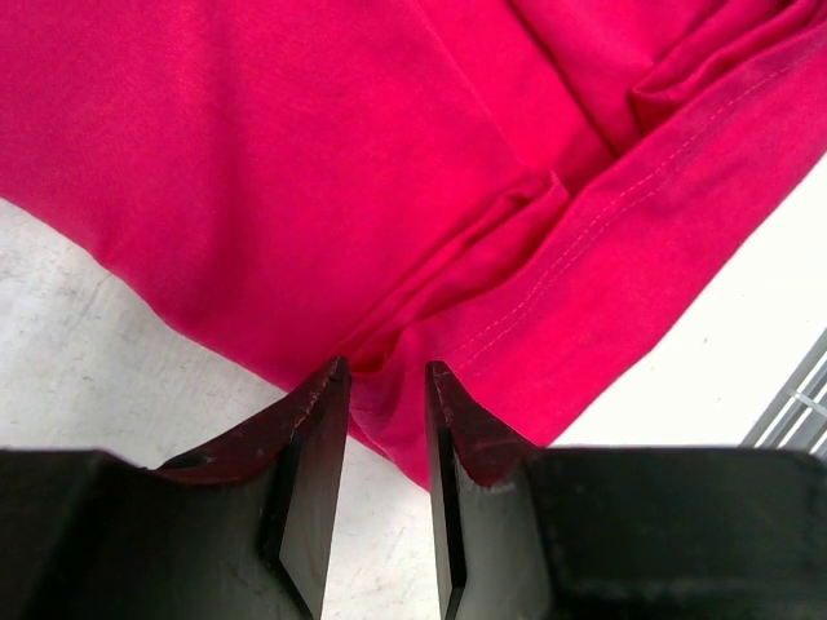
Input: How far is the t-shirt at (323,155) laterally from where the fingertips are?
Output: Measured sideways from the fingers, the position of the t-shirt at (323,155) is 0.7 inches left.
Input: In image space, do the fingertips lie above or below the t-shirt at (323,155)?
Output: In the 2D image, the fingertips are below the t-shirt at (323,155).
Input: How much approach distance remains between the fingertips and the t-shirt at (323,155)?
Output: The approach depth from the fingertips to the t-shirt at (323,155) is about 1.7 inches.
